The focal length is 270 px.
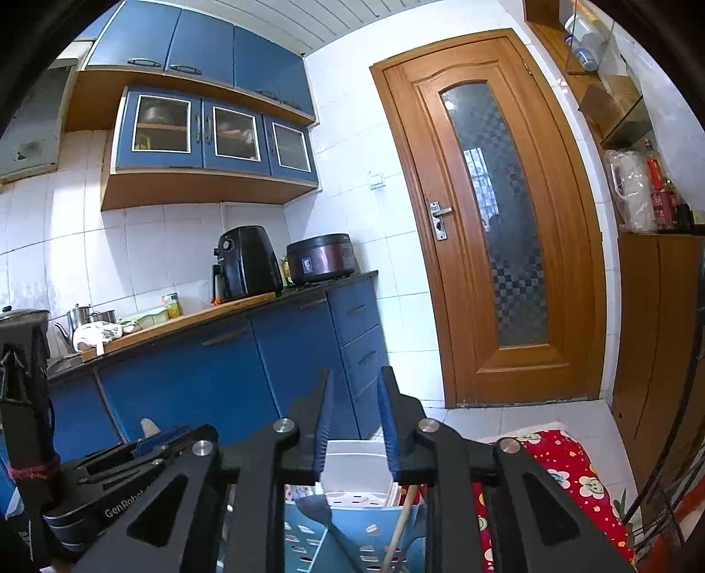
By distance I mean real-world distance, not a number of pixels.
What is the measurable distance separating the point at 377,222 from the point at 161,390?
1.174 meters

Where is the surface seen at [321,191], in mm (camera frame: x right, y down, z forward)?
(-179, -648, 1425)

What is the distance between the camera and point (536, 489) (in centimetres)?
4.7

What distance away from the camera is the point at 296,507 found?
0.140 m

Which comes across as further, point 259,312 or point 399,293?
point 399,293

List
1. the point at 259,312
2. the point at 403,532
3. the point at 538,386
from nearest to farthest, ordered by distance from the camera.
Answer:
the point at 403,532, the point at 259,312, the point at 538,386

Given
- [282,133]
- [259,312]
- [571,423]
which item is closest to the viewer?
[259,312]

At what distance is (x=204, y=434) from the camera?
0.156 metres

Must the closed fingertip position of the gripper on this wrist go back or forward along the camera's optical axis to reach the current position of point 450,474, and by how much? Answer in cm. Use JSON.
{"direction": "back", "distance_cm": 7.3}

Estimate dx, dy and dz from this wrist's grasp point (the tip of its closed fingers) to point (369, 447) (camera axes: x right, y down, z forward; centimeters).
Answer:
(1.7, 12.2, 14.5)

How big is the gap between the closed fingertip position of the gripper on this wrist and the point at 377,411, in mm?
1276

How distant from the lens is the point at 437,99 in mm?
980

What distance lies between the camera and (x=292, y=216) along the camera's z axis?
5.121 ft

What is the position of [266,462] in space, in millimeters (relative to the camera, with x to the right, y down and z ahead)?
(-23, 42, 61)

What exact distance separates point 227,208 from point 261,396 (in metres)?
0.988

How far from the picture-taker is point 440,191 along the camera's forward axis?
111.4cm

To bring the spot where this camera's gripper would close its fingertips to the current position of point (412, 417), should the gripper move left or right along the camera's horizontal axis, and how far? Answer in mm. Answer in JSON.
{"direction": "right", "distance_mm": 19}

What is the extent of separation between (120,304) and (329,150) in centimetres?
129.0

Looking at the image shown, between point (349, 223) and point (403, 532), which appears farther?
point (349, 223)

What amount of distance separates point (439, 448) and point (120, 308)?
1150 millimetres

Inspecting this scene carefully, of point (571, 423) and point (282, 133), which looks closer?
point (571, 423)

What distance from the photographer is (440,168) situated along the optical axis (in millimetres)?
1081

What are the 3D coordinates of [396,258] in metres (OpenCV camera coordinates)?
(0.211, -0.238, 1.309)

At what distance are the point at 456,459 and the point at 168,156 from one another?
3.536 feet

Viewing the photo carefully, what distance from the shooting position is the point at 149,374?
463 mm

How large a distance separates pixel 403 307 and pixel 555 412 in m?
0.959

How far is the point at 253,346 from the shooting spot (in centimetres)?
73.8
